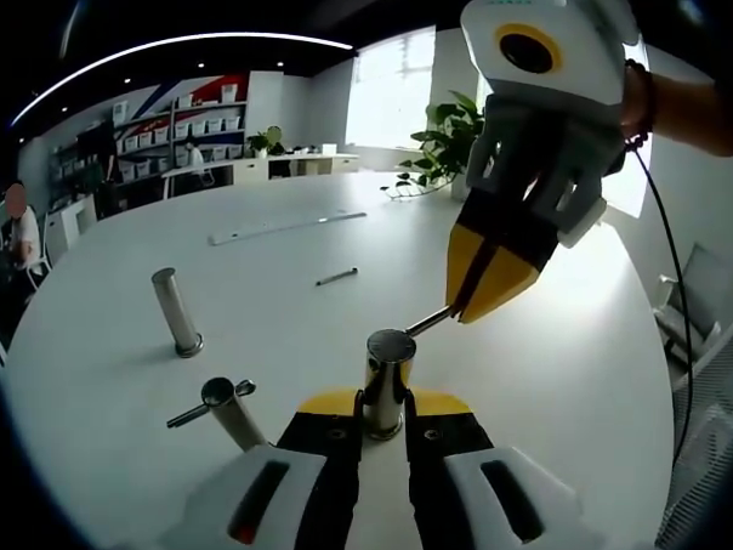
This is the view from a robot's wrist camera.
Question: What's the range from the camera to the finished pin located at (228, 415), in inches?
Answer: 2.8

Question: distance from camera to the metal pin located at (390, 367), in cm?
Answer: 9.5

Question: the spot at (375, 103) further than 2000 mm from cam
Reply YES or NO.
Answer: YES.

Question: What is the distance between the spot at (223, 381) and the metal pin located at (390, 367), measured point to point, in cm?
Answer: 6.3

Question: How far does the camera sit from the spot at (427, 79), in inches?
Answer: 96.4

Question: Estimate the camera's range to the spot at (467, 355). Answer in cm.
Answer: 18.1

